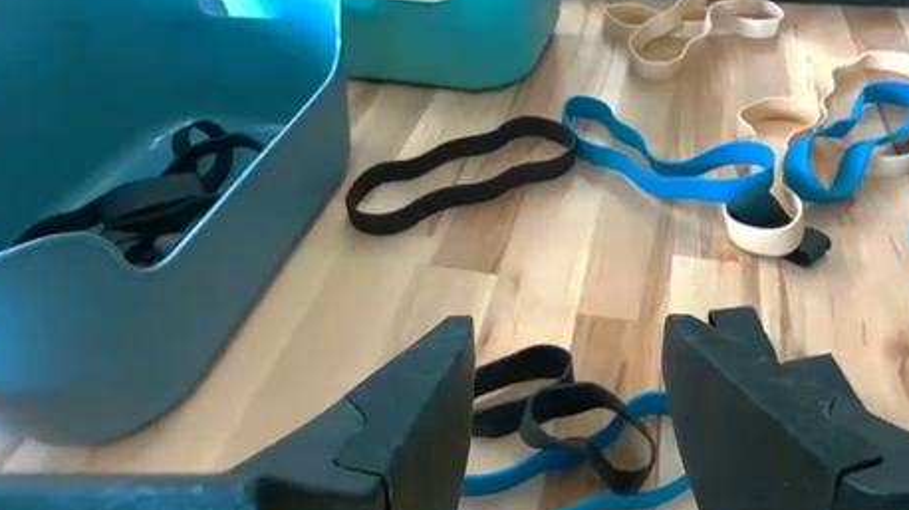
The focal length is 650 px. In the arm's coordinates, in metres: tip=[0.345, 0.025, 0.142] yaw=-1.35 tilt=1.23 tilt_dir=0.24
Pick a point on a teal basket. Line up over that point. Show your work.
Teal basket: at (48, 340)
Spot straight below the gripper: below the image
Offset right in the image ≈ -0.172 m
Offset up in the image ≈ 0.069 m
Image right, in the arm's axes = (cos(yaw), sin(yaw)) = (cos(-1.35), sin(-1.35)) = (0.219, -0.976)
Image up, in the arm's axes = (-sin(yaw), cos(yaw)) = (0.976, 0.219)
Move = offset right × image right + offset up × image up = -0.172 × (0.219, -0.976) + 0.069 × (0.976, 0.219) = (0.030, 0.183) m
Target = tip + move = (0.345, 0.025) + (0.030, 0.183) = (0.375, 0.208) m
Distance to move = √(0.030² + 0.183²) = 0.185 m
Lined up to begin with (within 0.02 m)? 0.185 ≥ 0.02, so no
